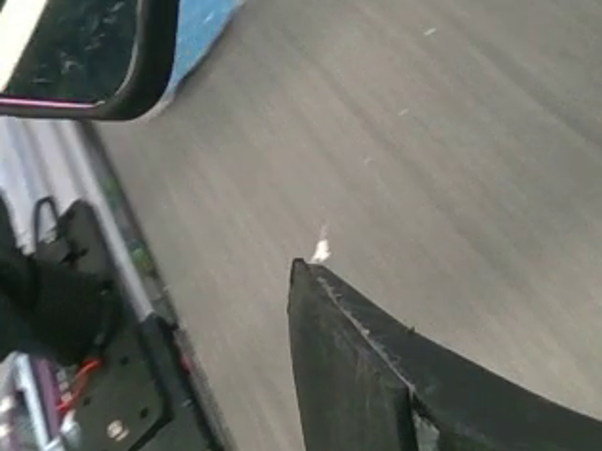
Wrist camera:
Question: From the camera, how far is the spot at (211, 195), in m?
Answer: ~0.515 m

Question: depth from camera for the spot at (176, 188)
Answer in m.
Answer: ~0.539 m

Question: how about the spot at (344, 142), is it farther than 0.2 m from the camera
Answer: Yes

Question: In three-dimensional space, how far apart are the spot at (404, 417) and the spot at (176, 188), in m?
Answer: ~0.465 m

Question: Estimate how far from the lens the spot at (551, 184) is. Answer in m.
Answer: ~0.375 m

